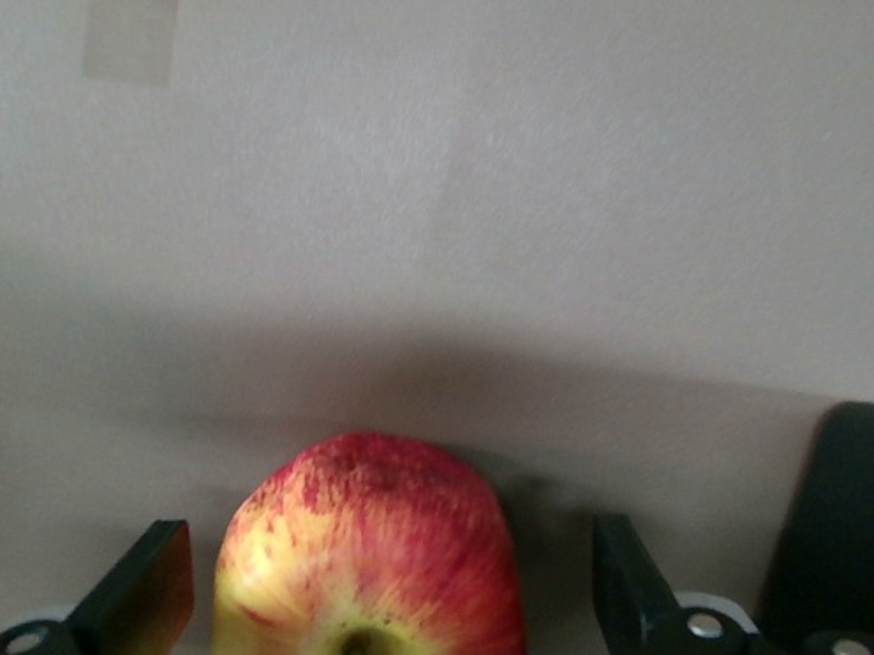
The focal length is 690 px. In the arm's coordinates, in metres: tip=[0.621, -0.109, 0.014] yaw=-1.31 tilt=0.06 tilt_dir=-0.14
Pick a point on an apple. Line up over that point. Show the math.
Apple: pixel (365, 574)
Where the gripper would land: (396, 533)
Error right in the picture ≈ -0.005 m
Error up in the picture ≈ 0.005 m, after correcting for the viewing angle (in raw pixels, the point is below the landing spot)
Picture right, in the arm's axes = (cos(yaw), sin(yaw)) = (cos(-1.31), sin(-1.31)) = (0.258, -0.966)
Picture up, in the arm's axes = (-sin(yaw), cos(yaw)) = (0.966, 0.258)
Move = error right × picture right + error up × picture up = -0.005 × (0.258, -0.966) + 0.005 × (0.966, 0.258) = (0.004, 0.006) m
Goal = tip + move = (0.621, -0.109) + (0.004, 0.006) = (0.625, -0.103) m
Distance to move = √(0.004² + 0.006²) = 0.007 m
Already lined up (within 0.02 m)? 0.007 < 0.02, so yes
